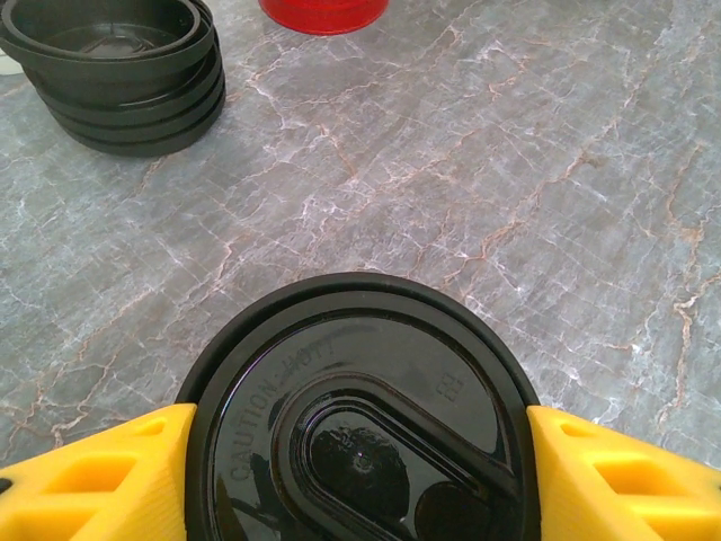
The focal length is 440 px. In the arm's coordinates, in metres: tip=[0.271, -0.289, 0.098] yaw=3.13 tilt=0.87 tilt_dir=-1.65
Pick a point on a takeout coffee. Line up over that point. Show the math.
Takeout coffee: at (361, 417)
Going straight down, the gripper lands at: (360, 435)
Gap right in the image: about 0.000 m
Gap up in the image: about 0.003 m
Image right, in the arm's axes = (cos(yaw), sin(yaw)) = (cos(3.13), sin(3.13)) = (-1.000, 0.012)
Image up, in the arm's axes = (-sin(yaw), cos(yaw)) = (-0.012, -1.000)
Move = gap right * image right + gap up * image up = 0.000 * (-1.000, 0.012) + 0.003 * (-0.012, -1.000) = (0.000, -0.003) m
New position = tip + move = (0.271, -0.289) + (0.000, -0.003) = (0.271, -0.292) m
Distance to move = sqrt(0.000^2 + (-0.003)^2) = 0.003 m
Already lined up (within 0.02 m)? 0.003 < 0.02, so yes
